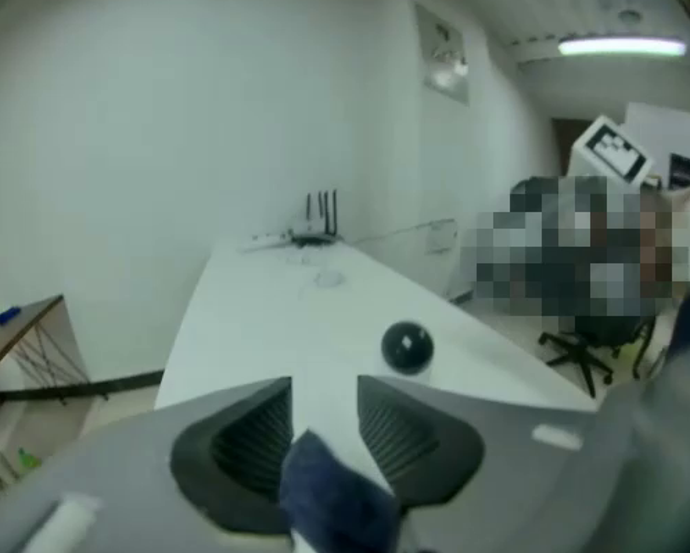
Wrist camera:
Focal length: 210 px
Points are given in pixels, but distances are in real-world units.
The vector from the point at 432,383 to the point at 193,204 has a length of 1.020 m.
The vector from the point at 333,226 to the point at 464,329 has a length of 0.663 m.
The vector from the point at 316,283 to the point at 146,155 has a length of 0.891 m.
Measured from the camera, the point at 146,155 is 0.554 m away.
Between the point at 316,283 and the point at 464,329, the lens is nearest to the point at 464,329.
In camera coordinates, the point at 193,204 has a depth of 0.736 m.
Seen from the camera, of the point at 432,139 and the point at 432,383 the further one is the point at 432,139.
